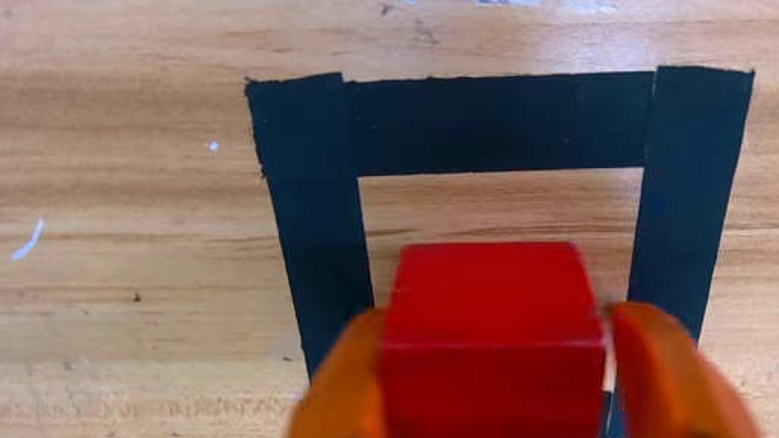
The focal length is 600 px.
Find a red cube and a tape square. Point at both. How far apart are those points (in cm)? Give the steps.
Red cube: pixel (493, 334), depth ≈ 10.4 cm
Tape square: pixel (505, 123), depth ≈ 12.4 cm
Gap across the image ≈ 4.3 cm
Depth gap = 12.4 − 10.4 = 2.0 cm
Total distance = √(gap across the image² + depth gap²) = √(4.3² + 2.0²) = 4.7 cm
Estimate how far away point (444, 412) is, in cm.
10.9
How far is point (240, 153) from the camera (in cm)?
12.7
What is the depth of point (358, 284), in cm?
14.4
